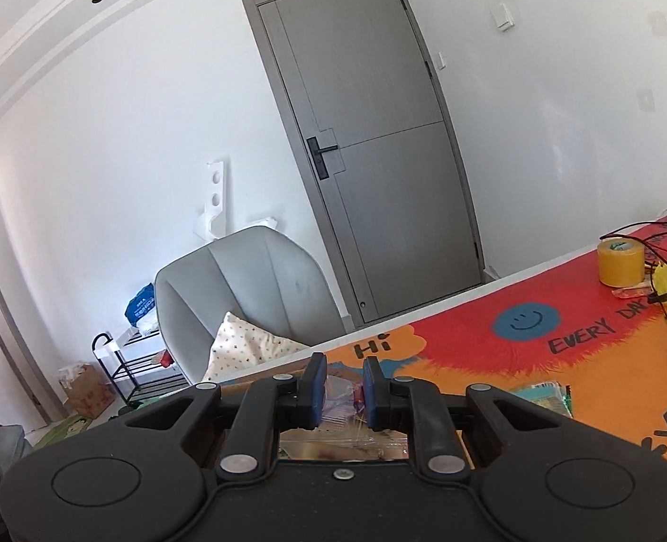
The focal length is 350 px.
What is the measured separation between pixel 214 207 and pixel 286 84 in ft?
2.442

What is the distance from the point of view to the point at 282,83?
65.09 inches

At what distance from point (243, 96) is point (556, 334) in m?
1.796

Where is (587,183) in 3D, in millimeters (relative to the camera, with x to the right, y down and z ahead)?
(765, -269, 849)

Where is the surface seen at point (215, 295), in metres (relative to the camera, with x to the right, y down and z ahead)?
(-0.314, 0.064, 0.905)

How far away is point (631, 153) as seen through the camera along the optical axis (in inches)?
24.07

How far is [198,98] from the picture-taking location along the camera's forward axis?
1647 mm

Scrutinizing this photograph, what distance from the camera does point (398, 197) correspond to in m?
1.865

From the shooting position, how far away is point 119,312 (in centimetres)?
198.0

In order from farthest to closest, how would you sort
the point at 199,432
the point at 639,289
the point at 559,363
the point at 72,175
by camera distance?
the point at 72,175 → the point at 639,289 → the point at 559,363 → the point at 199,432

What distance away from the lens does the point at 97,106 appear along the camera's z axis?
159.5 cm

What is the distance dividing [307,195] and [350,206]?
0.760 feet

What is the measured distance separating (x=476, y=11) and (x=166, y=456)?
151.8 cm

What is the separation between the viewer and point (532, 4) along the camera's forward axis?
70.3 cm

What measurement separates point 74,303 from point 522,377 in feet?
8.396

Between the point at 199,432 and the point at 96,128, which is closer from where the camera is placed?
the point at 199,432

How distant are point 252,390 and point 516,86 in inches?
52.67

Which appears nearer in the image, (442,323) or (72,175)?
(442,323)

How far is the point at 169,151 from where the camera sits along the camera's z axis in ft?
5.646

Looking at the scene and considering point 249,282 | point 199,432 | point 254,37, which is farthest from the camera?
point 254,37

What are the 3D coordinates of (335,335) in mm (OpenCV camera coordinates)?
(6, 176, 968)

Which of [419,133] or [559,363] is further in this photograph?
[419,133]

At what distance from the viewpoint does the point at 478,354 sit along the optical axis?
0.391 meters
